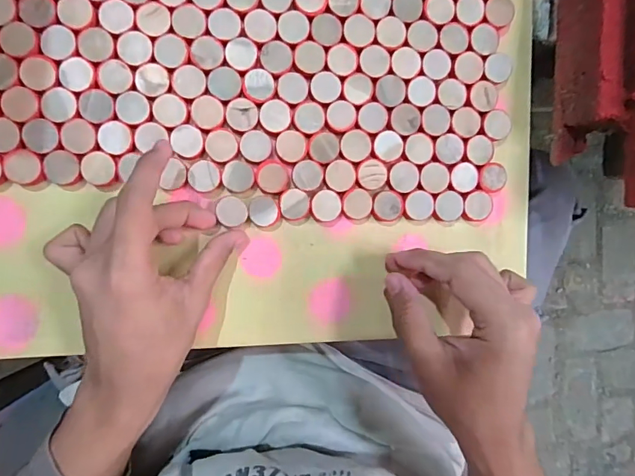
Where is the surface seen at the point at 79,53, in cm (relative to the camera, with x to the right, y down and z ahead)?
(-15.3, -11.8, 28.1)

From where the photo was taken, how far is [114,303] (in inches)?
8.92

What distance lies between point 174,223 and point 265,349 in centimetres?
16.6

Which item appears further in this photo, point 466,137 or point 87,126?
point 466,137

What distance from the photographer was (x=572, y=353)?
1.082 m

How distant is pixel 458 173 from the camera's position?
325 millimetres

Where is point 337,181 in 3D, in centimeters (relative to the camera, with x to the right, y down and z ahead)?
(1.4, -3.9, 31.2)

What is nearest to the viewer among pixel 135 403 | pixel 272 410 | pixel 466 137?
pixel 135 403

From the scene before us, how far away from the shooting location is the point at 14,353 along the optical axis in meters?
0.297

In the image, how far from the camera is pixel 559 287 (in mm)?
1045

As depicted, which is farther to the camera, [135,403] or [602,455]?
[602,455]

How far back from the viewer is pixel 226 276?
0.314 metres

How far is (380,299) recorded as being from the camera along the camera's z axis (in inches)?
12.84

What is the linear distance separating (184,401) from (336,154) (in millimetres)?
251

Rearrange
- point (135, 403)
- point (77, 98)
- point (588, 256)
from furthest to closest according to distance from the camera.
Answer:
1. point (588, 256)
2. point (77, 98)
3. point (135, 403)

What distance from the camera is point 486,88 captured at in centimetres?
32.4

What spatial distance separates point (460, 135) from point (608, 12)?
115 mm

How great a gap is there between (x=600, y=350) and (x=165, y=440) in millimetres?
1092

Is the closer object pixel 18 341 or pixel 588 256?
pixel 18 341

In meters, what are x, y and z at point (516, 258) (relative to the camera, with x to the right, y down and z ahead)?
(0.155, 0.016, 0.350)

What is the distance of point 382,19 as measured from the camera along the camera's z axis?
1.013 ft

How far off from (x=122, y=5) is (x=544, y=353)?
1110 mm

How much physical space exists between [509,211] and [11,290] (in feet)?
1.185
